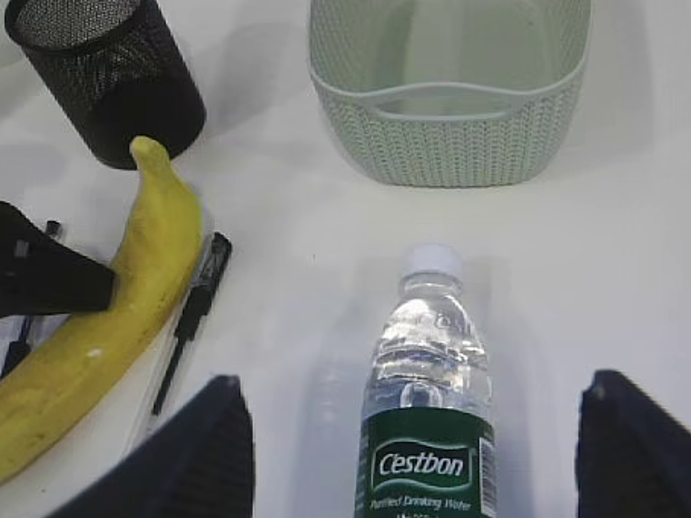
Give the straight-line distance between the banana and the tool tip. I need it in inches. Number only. 12.1
